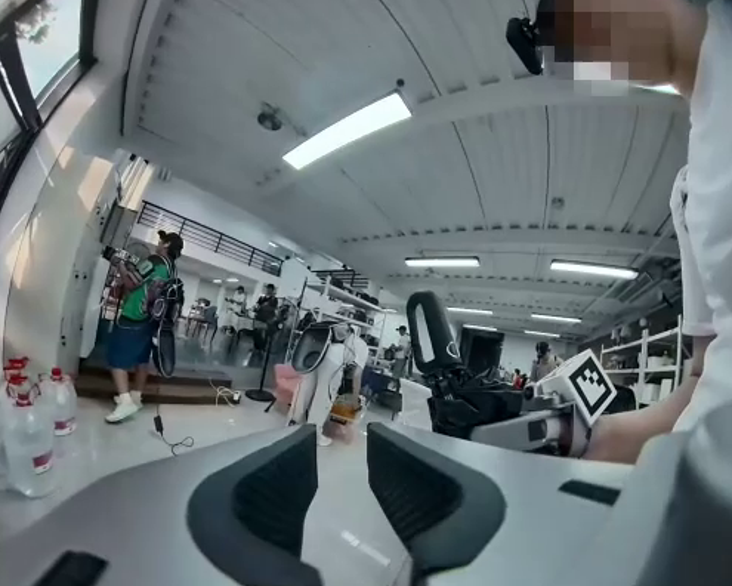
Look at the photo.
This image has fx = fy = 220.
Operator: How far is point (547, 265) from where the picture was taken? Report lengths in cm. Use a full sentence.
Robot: Relative to the camera, point (547, 265) sits at a depth of 317.8 cm.
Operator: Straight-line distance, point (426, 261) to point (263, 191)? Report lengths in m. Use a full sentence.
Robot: A string stretched from point (426, 261) to point (263, 191) would measure 2.546 m.
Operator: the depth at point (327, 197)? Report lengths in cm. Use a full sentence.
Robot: From where the picture was taken, point (327, 197) is about 293.8 cm away.
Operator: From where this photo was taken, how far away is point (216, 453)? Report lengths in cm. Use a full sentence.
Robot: In camera coordinates, point (216, 453) has a depth of 6.0 cm.
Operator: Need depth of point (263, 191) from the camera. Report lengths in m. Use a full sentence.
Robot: The camera sees point (263, 191) at a depth of 2.856 m.
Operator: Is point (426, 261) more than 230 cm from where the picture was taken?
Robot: yep
